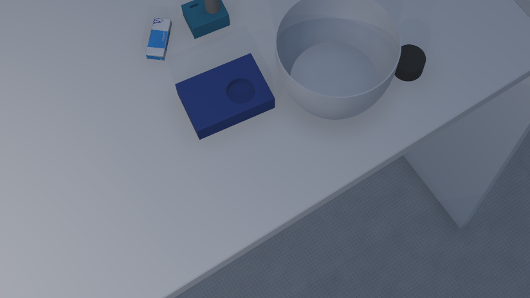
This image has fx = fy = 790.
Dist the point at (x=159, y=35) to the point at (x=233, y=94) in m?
0.159
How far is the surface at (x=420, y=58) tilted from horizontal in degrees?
0
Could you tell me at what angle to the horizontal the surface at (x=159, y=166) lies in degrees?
0
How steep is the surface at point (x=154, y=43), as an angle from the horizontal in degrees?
0
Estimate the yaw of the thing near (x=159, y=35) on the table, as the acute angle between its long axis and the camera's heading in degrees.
10
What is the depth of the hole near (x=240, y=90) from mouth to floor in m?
0.013
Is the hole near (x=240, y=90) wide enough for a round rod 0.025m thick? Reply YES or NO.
YES.
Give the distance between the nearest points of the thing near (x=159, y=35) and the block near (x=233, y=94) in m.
0.063
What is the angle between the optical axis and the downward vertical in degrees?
24
